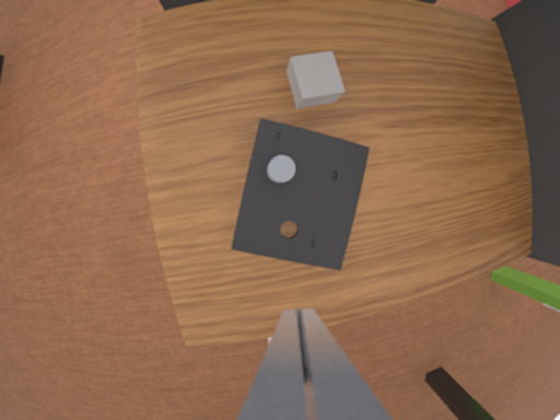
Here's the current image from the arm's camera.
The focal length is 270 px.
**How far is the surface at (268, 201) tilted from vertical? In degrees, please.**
About 90°

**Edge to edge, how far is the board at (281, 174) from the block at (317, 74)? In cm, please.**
About 2.7 cm

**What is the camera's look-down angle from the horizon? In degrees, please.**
About 83°

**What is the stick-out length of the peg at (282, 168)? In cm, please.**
About 4.7 cm

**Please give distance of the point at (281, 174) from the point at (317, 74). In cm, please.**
About 13.9 cm

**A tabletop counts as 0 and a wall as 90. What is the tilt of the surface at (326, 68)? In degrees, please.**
About 0°

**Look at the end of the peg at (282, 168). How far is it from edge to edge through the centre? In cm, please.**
About 3.2 cm

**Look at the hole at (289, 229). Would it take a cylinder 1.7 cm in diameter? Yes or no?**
Yes

